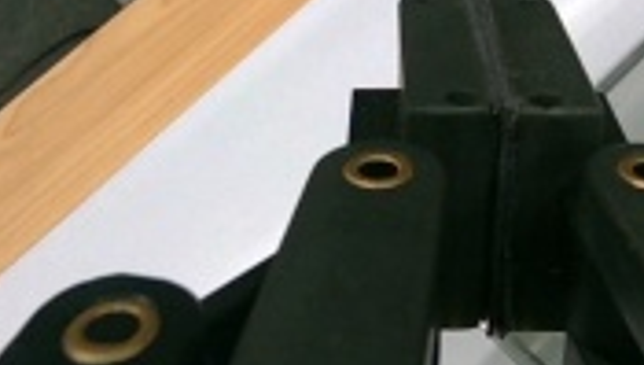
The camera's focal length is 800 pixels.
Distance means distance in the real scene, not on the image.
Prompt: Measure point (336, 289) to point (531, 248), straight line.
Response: It's about 1.3 inches.

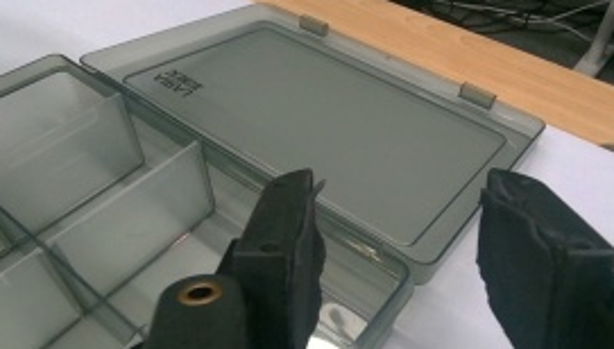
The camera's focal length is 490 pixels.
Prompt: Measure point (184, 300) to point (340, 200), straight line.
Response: It's about 6.0 inches.

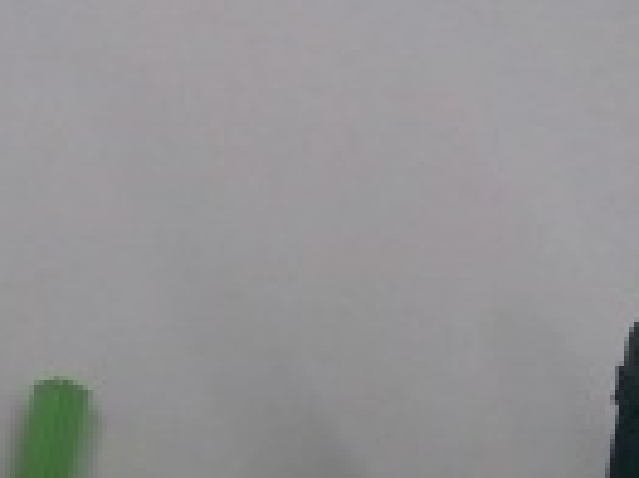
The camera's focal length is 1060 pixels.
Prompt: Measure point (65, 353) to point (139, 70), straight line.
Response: It's about 2.0 inches.

